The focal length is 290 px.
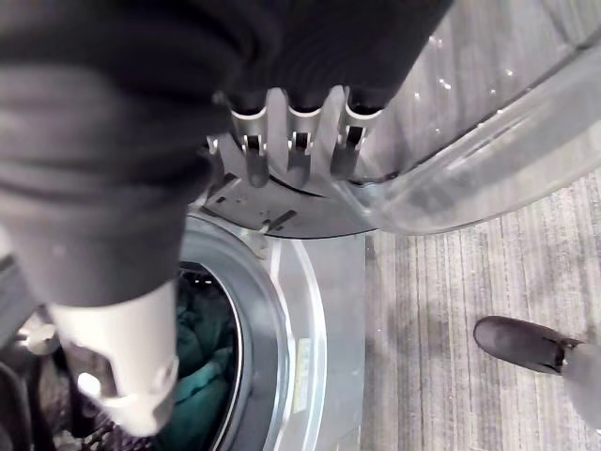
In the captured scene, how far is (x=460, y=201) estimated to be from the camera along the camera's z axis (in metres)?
0.251

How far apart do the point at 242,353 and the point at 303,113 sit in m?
0.336

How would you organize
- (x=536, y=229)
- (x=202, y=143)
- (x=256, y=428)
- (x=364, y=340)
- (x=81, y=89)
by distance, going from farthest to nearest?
(x=364, y=340) → (x=536, y=229) → (x=256, y=428) → (x=202, y=143) → (x=81, y=89)

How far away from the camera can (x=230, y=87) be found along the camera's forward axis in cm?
6.6

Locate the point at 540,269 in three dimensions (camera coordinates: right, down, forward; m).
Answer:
(0.392, 0.042, 0.470)

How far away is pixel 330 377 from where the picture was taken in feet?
1.416

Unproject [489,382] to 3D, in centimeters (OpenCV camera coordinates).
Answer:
(31.7, 22.7, 47.8)

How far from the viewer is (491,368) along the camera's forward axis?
48.0 centimetres

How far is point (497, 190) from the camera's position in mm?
238

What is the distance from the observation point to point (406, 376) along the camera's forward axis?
0.535 m

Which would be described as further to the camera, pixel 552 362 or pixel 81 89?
pixel 552 362

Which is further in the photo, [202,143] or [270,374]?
[270,374]

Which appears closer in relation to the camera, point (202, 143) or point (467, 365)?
point (202, 143)

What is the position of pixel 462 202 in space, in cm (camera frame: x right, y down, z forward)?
(14.3, -3.4, 25.1)

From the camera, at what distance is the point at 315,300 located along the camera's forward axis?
0.415 metres

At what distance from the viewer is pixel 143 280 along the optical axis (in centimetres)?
6.6

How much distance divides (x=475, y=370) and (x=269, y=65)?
1.901 feet

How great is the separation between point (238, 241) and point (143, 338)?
10.23 inches

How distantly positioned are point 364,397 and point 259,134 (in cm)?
56.7

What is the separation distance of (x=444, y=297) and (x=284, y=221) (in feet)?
1.226

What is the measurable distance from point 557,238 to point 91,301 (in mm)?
611

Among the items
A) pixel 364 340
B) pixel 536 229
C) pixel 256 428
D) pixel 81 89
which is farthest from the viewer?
pixel 364 340

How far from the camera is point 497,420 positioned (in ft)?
1.531
